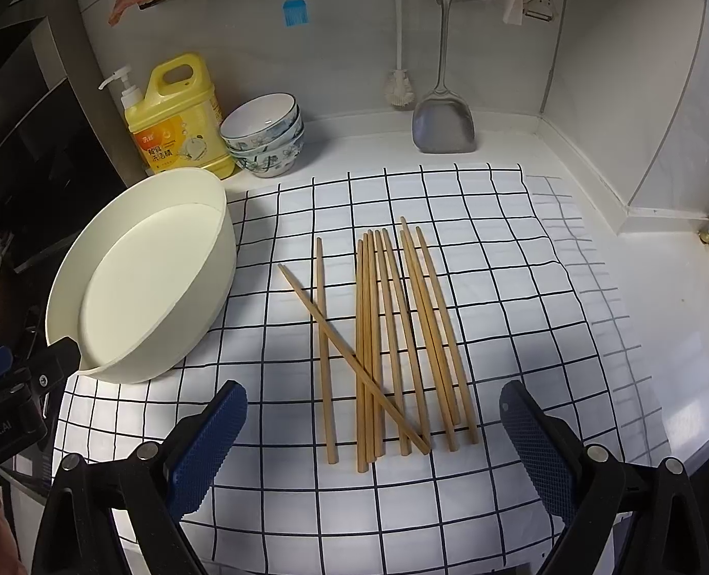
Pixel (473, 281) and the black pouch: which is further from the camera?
not found
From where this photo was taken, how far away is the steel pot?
no steel pot in view
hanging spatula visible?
yes
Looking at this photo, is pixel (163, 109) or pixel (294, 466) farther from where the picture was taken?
pixel (163, 109)
